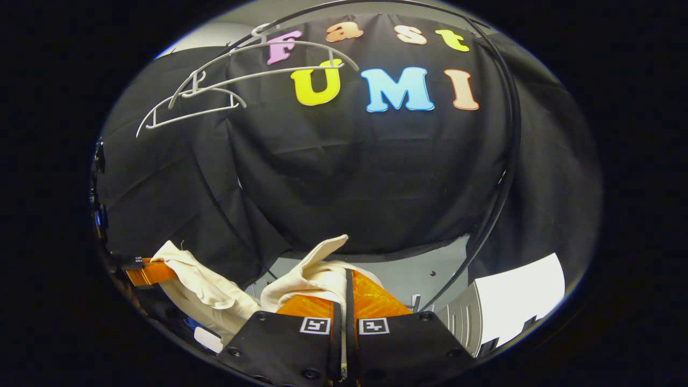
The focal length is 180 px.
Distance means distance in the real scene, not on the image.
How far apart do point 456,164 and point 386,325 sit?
1.031 metres

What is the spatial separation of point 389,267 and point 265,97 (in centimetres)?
148.8

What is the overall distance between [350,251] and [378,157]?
795mm

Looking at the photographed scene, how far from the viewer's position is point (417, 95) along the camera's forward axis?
67.0 cm

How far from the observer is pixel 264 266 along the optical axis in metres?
0.827

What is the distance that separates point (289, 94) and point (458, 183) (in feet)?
3.733

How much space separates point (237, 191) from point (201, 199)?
306 millimetres

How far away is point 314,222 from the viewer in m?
1.097

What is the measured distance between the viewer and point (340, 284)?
10.2cm

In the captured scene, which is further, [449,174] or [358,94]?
[449,174]

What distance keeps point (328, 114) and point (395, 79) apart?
0.410 metres

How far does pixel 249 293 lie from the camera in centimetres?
88.8

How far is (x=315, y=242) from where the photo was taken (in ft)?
3.936

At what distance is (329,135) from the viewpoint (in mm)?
820

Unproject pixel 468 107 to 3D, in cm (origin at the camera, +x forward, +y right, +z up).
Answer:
(63.1, 67.5, 55.9)

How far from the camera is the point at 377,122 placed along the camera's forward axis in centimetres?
77.2

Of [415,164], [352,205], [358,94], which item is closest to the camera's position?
[358,94]

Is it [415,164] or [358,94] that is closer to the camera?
[358,94]

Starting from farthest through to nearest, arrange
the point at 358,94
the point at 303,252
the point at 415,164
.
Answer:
the point at 303,252 → the point at 415,164 → the point at 358,94

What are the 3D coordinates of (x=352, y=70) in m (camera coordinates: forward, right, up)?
(0.650, 0.038, 0.739)

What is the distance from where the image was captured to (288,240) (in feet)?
4.000

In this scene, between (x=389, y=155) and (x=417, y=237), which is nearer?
(x=389, y=155)

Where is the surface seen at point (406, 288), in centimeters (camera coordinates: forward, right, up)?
(92.8, 40.1, -68.0)
